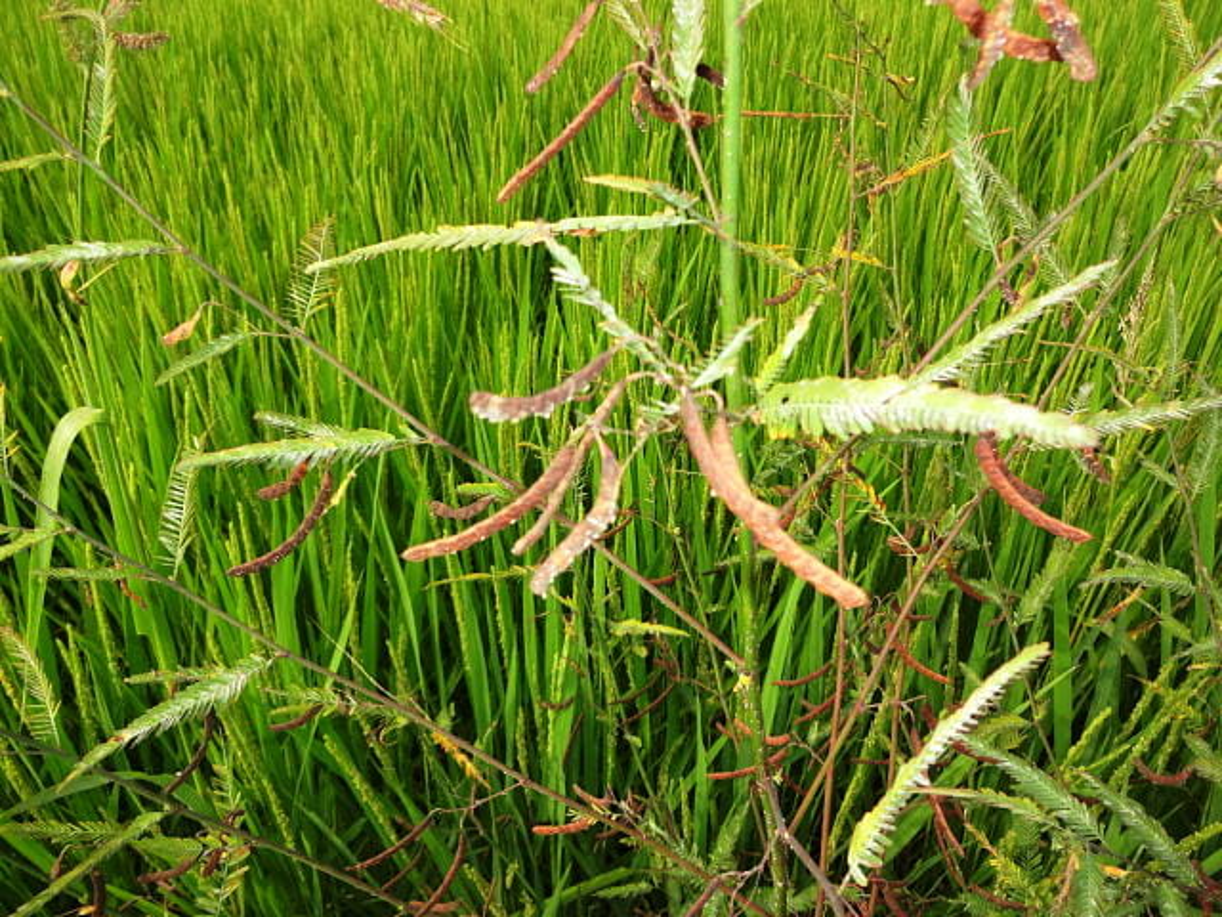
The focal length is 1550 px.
Operator: Can you tell me whether the fern-like leaf at <501, 237> or the curved seed pod at <755, 509> is closer to the camera?
Robot: curved seed pod
Operator: Can u tell how long the curved seed pod at <755, 509> is
(Unit: millimetres) Digits only.
Robot: 41
Operator: Which is physically bigger? the fern-like leaf at <501, 237> or the drooping leaf at <909, 411>
Robot: fern-like leaf
Operator: Please tell me the depth of the drooping leaf at <909, 411> as seen from the camera. (Unit: millimetres) Digits only.
Robot: 244
